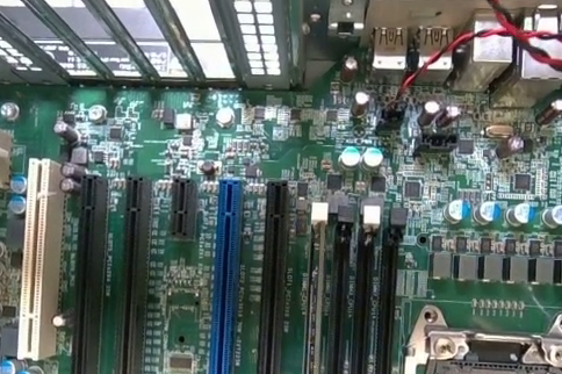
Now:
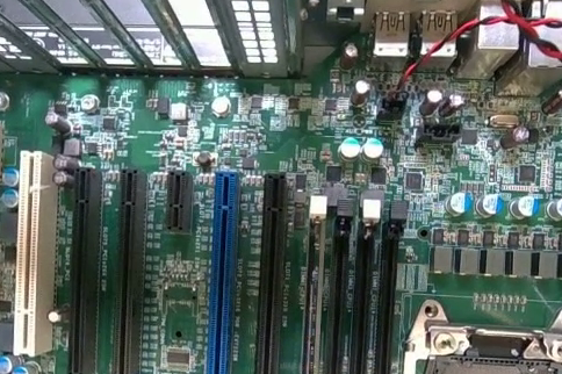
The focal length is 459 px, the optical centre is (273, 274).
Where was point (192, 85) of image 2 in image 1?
[197, 96]
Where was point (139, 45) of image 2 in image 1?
[147, 58]
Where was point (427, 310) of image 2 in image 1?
[427, 316]
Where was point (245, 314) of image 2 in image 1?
[247, 319]
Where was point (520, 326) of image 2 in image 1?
[519, 331]
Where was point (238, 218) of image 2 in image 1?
[241, 225]
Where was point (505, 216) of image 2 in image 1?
[502, 223]
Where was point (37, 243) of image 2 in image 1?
[43, 248]
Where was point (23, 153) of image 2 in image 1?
[32, 161]
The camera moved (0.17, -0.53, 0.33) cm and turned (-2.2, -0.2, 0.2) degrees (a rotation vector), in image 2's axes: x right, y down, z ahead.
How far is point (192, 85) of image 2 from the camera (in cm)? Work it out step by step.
Same point in image 1: (197, 96)
Lens distortion: small
With the camera's turn undone = (197, 96) rotated by (2.2, 0.2, -0.2) degrees = (197, 76)
Disparity in y = 76 - 85 = -9 px, too small to triangulate
Depth ≈ 19.9 cm
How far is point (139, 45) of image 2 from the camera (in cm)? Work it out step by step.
Same point in image 1: (147, 58)
Lens distortion: small
With the camera's turn undone = (147, 58) rotated by (2.2, 0.2, -0.2) degrees = (146, 37)
Disparity in y = 37 - 45 = -8 px, too small to triangulate
Depth ≈ 17.8 cm
